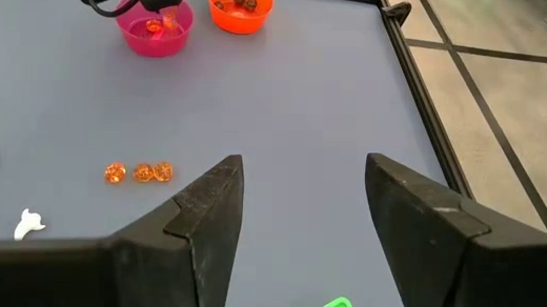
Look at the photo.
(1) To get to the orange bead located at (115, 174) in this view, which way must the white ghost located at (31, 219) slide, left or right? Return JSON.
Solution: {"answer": "right"}
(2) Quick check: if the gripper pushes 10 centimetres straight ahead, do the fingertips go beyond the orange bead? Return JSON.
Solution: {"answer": false}
